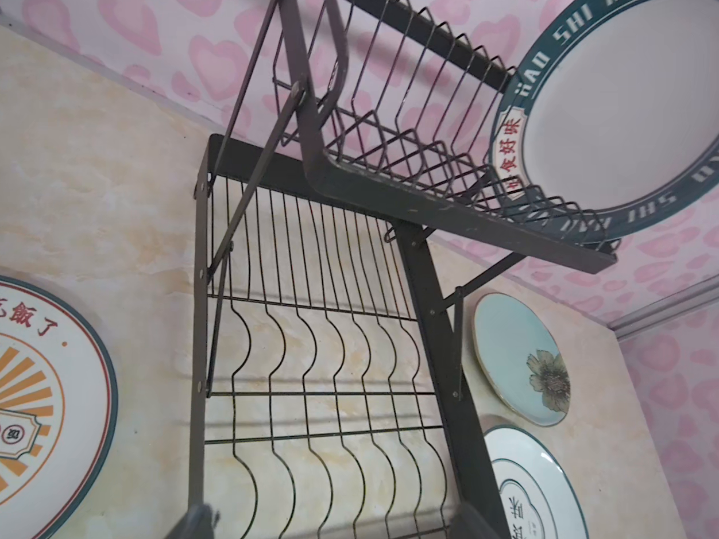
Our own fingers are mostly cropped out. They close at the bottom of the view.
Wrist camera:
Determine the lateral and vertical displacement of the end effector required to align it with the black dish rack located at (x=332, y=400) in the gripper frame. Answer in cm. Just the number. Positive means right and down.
[0.3, 17.8]

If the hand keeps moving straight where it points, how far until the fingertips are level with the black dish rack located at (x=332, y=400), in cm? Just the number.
25.6

